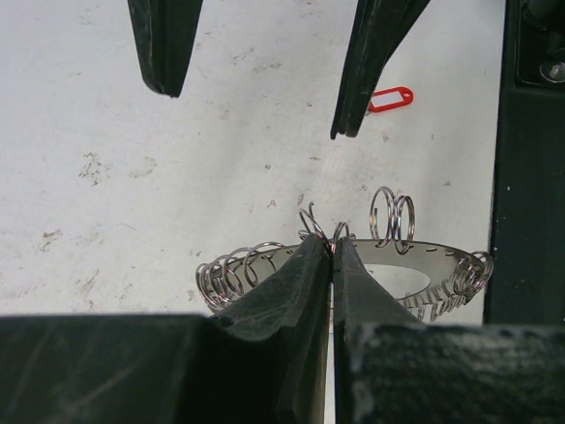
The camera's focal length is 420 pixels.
[request] Are my finger tips less than 60 centimetres off from the red tag near (391, 99)? Return a boolean.
[reply] True
